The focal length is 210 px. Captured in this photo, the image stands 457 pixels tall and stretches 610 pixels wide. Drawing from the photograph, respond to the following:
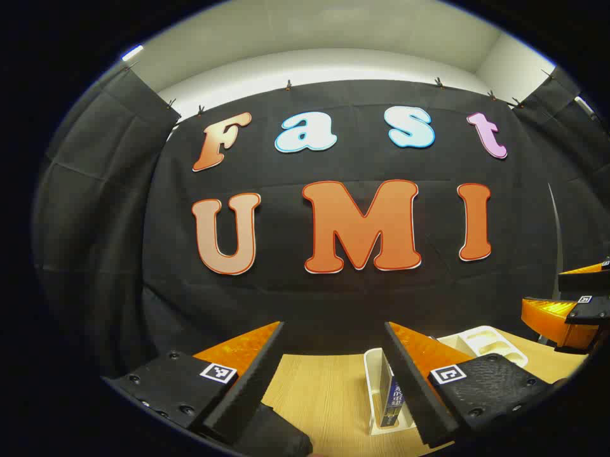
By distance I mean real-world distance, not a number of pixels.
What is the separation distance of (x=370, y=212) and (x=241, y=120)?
701 mm

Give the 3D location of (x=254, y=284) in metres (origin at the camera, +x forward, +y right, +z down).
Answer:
(0.674, -0.181, 0.218)

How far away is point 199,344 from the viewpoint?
2.301 ft

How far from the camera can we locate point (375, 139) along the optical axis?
0.616 meters

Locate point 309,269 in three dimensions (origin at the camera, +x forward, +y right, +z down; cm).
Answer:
(62.8, 1.3, 14.6)

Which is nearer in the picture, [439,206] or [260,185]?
[439,206]

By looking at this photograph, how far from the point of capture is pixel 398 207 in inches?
22.97

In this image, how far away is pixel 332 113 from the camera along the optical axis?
0.662 meters

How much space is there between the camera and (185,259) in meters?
0.729

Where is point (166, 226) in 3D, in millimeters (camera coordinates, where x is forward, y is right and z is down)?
(753, -623, -12)

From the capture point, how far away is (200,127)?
77.0cm

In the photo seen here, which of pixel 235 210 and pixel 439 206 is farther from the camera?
pixel 235 210

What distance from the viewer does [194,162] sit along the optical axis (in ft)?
2.483

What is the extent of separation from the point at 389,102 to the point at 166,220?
3.556 ft

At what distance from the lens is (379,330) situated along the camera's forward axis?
1.954 ft

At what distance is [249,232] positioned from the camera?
68.5 centimetres

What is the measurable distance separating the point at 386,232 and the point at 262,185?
0.453 m

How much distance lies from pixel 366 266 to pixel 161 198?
92.8 centimetres

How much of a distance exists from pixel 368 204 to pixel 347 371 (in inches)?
25.09

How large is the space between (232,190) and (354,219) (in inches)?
17.99
